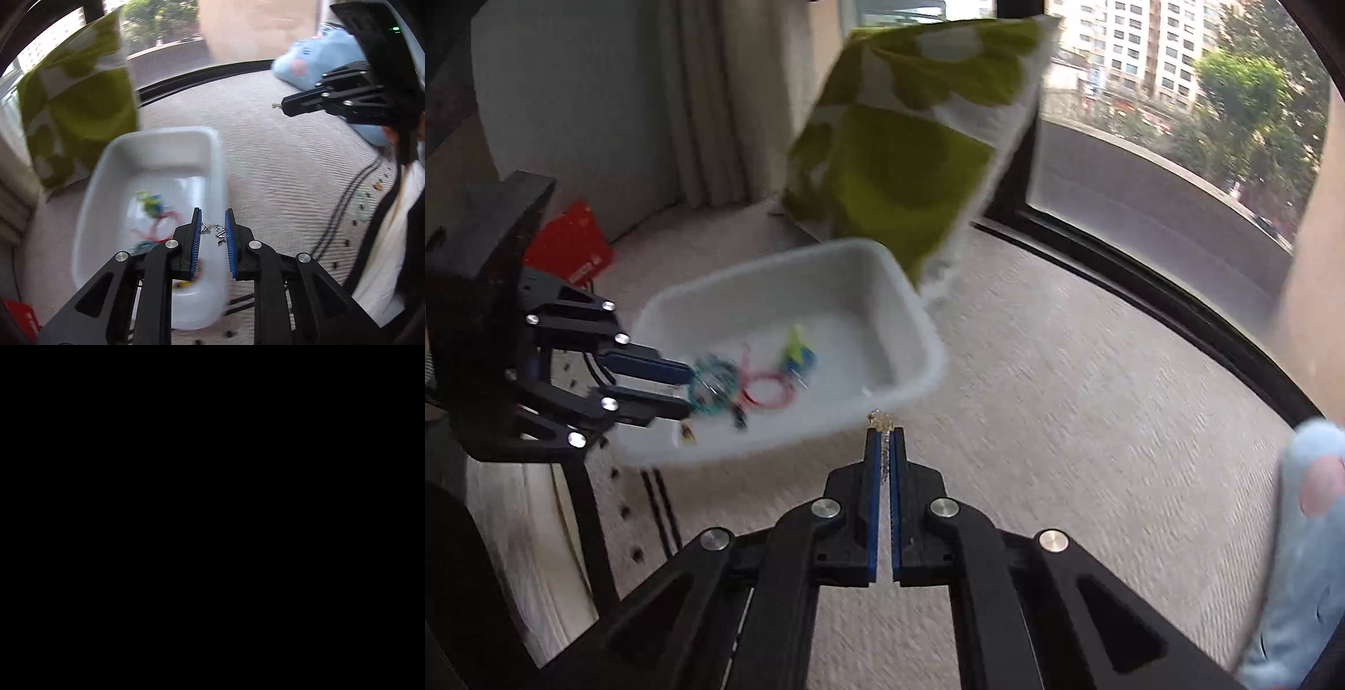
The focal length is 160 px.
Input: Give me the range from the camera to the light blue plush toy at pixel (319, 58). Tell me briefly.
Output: Somewhere near 33.5 cm.
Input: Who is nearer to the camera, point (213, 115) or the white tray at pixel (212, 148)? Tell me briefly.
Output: The white tray at pixel (212, 148), it seems.
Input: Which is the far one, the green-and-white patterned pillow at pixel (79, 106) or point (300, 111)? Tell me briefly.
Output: The green-and-white patterned pillow at pixel (79, 106) is the more distant one.
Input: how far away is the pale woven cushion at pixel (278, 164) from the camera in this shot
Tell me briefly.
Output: Its depth is about 29.8 cm.
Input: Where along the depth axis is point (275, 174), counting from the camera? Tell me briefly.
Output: Estimated at 28.5 cm.
